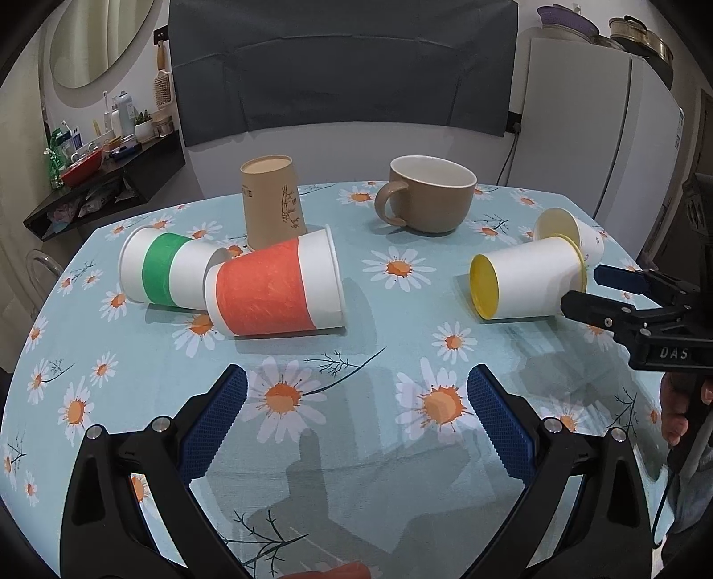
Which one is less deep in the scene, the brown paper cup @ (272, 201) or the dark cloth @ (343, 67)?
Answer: The brown paper cup
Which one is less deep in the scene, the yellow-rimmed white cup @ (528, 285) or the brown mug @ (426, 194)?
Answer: The yellow-rimmed white cup
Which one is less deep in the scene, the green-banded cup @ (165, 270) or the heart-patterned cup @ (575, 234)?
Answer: The green-banded cup
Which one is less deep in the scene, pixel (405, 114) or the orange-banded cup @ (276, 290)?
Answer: The orange-banded cup @ (276, 290)
